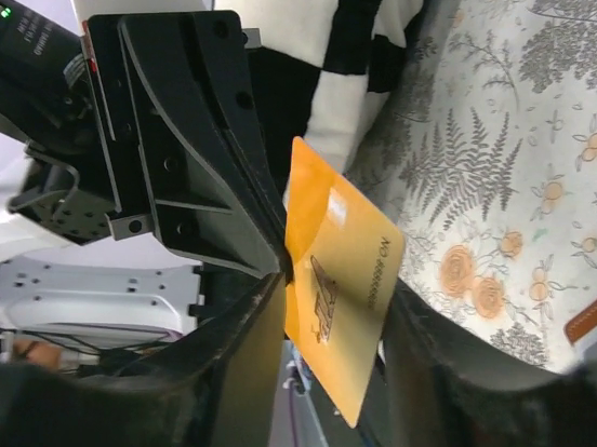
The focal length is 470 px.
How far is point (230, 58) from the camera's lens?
0.20 meters

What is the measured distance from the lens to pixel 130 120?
204 mm

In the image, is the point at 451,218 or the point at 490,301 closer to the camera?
the point at 490,301

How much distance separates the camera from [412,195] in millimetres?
421

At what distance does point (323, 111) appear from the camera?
0.41 meters

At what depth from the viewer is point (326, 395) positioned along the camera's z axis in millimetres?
511

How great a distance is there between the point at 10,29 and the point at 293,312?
205mm

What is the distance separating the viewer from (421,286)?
1.257 ft

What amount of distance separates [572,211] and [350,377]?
184mm

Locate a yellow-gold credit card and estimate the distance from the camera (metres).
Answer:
(341,272), 0.135 metres

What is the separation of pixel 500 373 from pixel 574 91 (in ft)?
0.86

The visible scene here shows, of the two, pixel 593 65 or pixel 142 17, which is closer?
pixel 142 17

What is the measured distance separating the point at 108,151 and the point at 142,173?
0.058 feet

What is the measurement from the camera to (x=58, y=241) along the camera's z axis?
1.164ft

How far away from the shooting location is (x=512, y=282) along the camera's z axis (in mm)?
288

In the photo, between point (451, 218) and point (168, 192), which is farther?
point (451, 218)

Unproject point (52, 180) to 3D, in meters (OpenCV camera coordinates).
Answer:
(-0.160, -0.028, 0.317)

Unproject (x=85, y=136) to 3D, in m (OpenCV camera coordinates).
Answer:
(-0.130, -0.054, 0.297)
